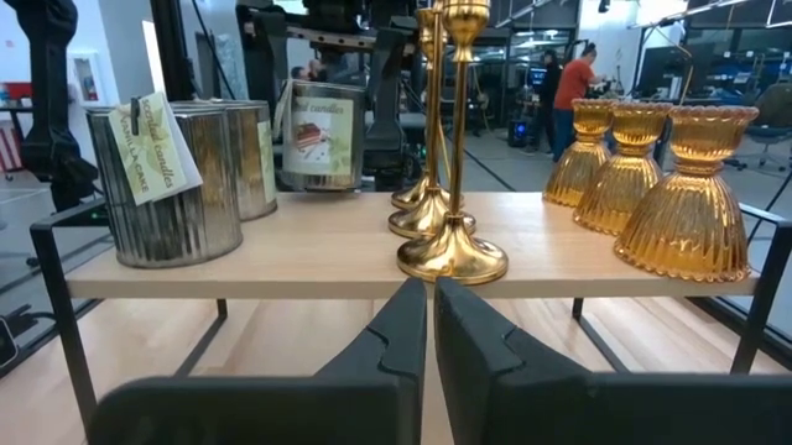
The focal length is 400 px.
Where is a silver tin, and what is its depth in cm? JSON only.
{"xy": [309, 174], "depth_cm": 34.7}
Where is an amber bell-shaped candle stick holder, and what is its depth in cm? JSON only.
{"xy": [683, 241], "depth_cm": 23.3}
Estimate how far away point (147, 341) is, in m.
0.413
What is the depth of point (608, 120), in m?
0.321
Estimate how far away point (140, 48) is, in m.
4.616
